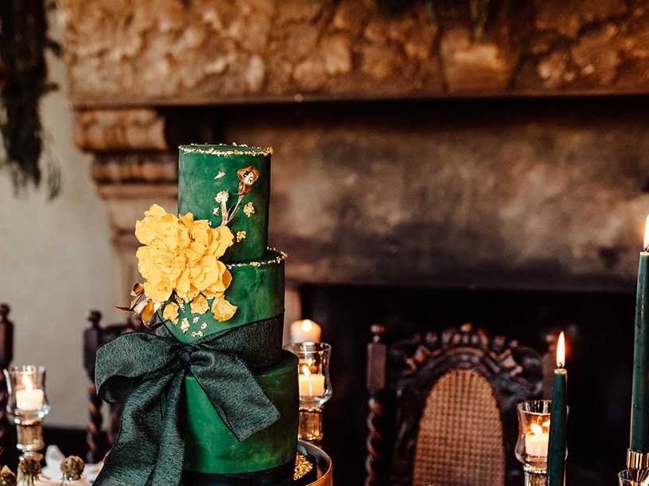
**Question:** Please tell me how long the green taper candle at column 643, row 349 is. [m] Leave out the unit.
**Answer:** 0.26

